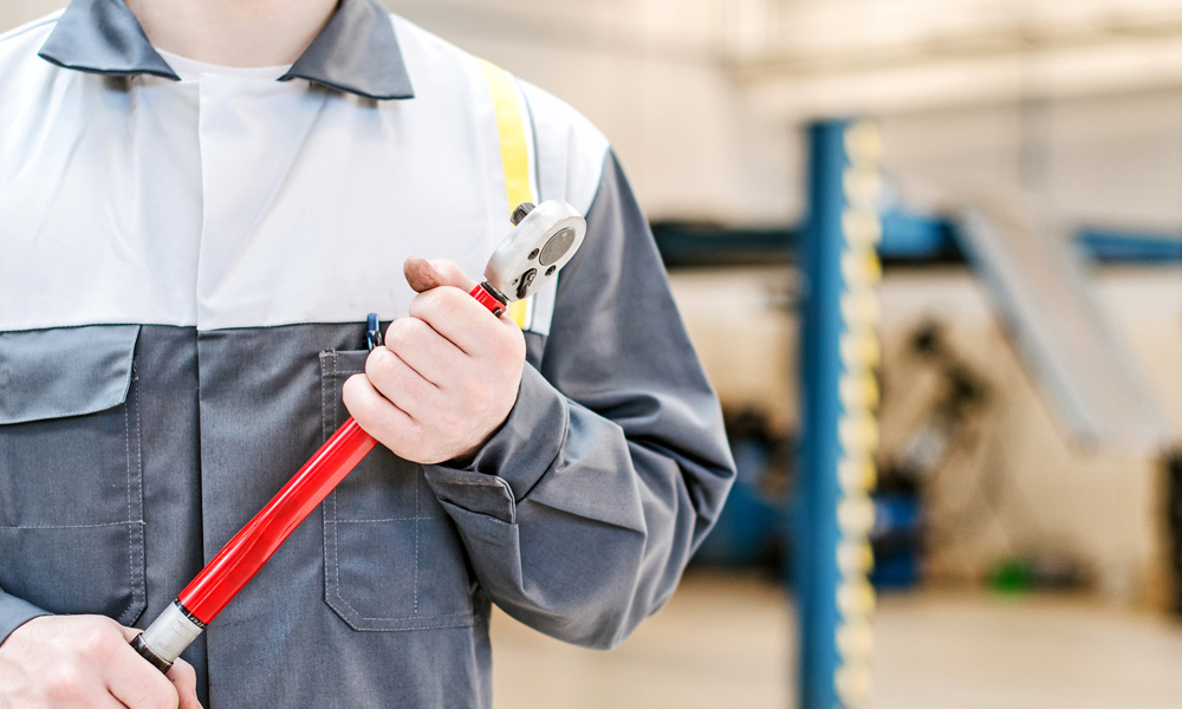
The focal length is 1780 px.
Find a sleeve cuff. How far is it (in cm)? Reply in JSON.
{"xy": [510, 453], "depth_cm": 106.5}
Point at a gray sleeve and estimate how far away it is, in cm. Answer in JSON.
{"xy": [597, 448], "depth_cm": 110.5}
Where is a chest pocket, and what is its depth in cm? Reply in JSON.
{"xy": [387, 535], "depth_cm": 109.5}
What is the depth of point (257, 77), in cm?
111.8
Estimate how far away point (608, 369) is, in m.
1.178
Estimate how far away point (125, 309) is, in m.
1.059
